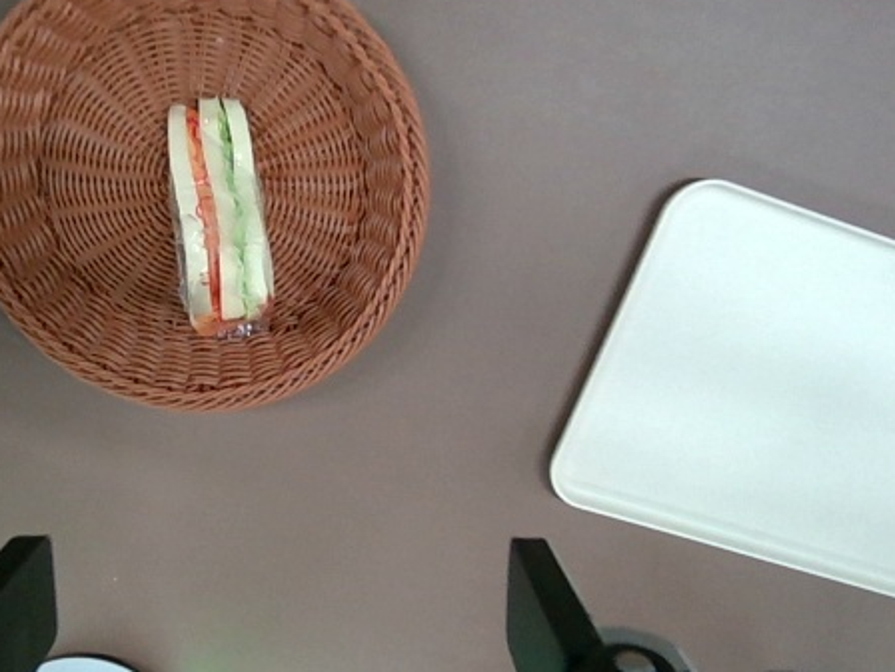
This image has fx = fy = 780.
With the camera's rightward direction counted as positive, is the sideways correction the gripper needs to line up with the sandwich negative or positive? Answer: Negative.
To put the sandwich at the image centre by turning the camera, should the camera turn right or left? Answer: Left.
